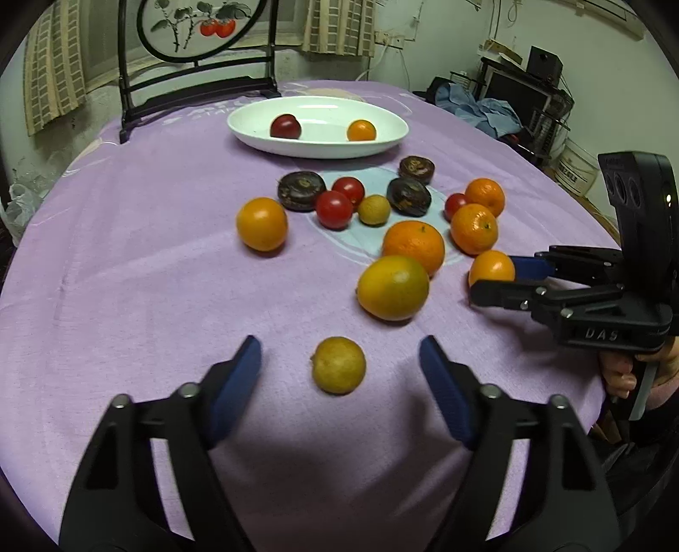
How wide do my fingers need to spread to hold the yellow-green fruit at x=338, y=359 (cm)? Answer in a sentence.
Width-wise, the yellow-green fruit at x=338, y=359 comes in at 2.5 centimetres.
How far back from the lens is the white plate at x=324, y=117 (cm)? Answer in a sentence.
The depth of the white plate at x=324, y=117 is 38.2 centimetres.
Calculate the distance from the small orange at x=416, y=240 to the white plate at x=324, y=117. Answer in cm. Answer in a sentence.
Measured point to point, the small orange at x=416, y=240 and the white plate at x=324, y=117 are 33.2 centimetres apart.
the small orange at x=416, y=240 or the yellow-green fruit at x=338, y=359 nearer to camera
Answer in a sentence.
From the camera's viewpoint, the closer of the small orange at x=416, y=240 and the yellow-green fruit at x=338, y=359 is the yellow-green fruit.
